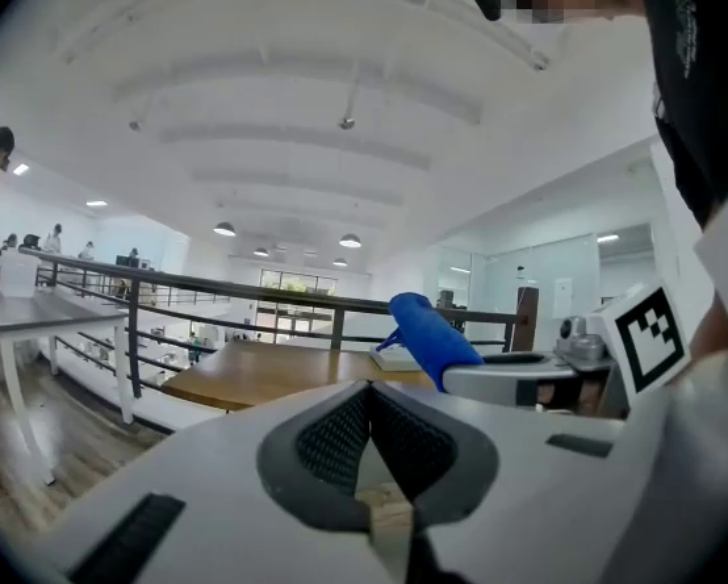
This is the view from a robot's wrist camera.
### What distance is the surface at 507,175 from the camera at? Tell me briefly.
I'd say 1.6m.

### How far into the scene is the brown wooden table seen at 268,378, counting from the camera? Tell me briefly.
The camera is 0.6m from the brown wooden table seen at 268,378.

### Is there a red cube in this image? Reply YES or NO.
NO

